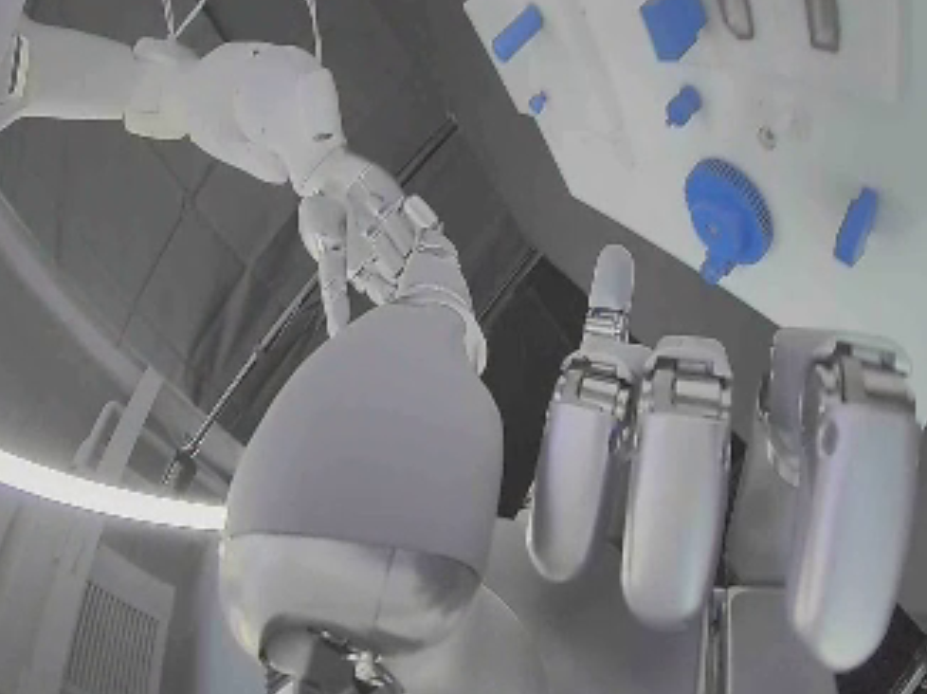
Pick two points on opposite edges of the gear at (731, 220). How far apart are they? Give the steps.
Physical span ~ 5.5 cm
Edges: (715, 157), (742, 264)
Span in pixels = sqrt((742 - 715)**2 + (264 - 157)**2) = 110 px
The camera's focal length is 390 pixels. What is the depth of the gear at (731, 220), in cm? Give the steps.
Distance from the camera = focal length * physical span / span in pixels = 390 * 5.5 / 110 = 19.5 cm
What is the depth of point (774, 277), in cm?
20.8
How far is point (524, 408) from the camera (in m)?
1.007
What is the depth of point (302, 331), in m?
1.172
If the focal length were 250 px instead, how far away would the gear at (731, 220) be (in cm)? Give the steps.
Distance from the camera = focal length * physical span / span in pixels = 250 * 5.5 / 110 = 12.5 cm
